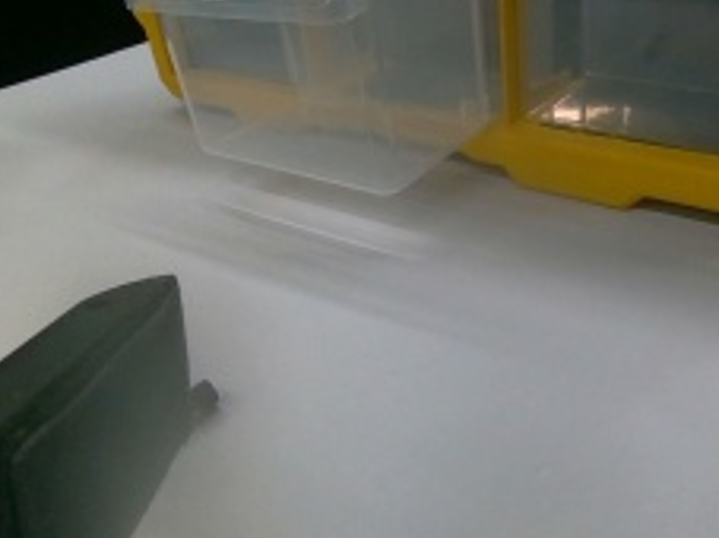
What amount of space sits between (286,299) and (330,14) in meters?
0.101

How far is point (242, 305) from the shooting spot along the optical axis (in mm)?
259

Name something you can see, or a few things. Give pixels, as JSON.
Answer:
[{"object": "little grey stub", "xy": [204, 394]}]

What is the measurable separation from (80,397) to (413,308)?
0.569ft

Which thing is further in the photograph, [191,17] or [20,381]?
[191,17]

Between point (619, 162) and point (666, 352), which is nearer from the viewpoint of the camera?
point (666, 352)

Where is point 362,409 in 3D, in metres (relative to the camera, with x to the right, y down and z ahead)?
(0.001, 0.041, 0.202)

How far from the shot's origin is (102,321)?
82mm

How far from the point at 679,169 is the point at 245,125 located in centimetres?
17.4

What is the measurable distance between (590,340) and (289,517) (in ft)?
0.336

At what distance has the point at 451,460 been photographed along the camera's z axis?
0.181 m

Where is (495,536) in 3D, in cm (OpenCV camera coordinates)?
(3.2, 6.3, 15.9)

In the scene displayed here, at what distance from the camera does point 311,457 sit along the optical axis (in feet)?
0.628

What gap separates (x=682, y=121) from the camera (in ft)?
0.826

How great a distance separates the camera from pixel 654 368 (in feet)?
0.633

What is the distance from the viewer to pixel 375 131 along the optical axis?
0.813 feet

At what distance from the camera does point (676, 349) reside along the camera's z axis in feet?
0.648

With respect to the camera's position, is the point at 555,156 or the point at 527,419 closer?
the point at 527,419
